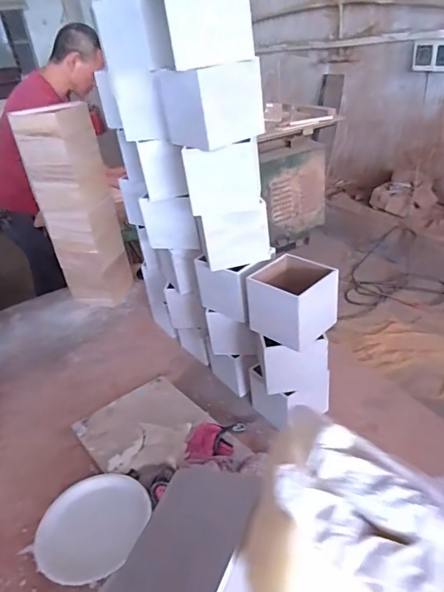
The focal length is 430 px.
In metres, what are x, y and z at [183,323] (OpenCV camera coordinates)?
(-0.090, 0.065, 1.007)

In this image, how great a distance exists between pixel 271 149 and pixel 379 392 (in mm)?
2021

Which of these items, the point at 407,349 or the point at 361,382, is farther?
the point at 407,349

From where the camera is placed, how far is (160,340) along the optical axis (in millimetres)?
1150

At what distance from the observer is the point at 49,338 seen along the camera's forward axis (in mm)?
1222

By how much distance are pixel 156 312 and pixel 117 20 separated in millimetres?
681

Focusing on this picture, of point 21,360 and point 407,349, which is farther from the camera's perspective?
point 407,349

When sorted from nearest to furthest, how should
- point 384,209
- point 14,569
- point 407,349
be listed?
point 14,569 → point 407,349 → point 384,209

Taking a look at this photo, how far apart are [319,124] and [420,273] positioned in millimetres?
1069

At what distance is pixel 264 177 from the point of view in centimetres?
253.6

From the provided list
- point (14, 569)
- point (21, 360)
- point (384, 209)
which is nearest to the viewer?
point (14, 569)

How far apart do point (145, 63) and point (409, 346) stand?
179.3cm

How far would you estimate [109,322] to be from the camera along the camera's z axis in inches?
49.20

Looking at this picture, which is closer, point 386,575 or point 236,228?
point 386,575

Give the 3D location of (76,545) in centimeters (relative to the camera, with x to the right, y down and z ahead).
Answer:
(-21.5, 36.7, 63.1)

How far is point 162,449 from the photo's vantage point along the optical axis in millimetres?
793

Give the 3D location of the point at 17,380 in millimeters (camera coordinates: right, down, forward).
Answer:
(-510, 212, 1069)

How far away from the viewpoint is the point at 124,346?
1.161 metres

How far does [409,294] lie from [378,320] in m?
0.282

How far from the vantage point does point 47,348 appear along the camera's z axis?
3.881 feet

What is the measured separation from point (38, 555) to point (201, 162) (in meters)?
0.643

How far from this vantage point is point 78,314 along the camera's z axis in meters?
1.290

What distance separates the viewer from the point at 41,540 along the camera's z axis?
0.649 metres
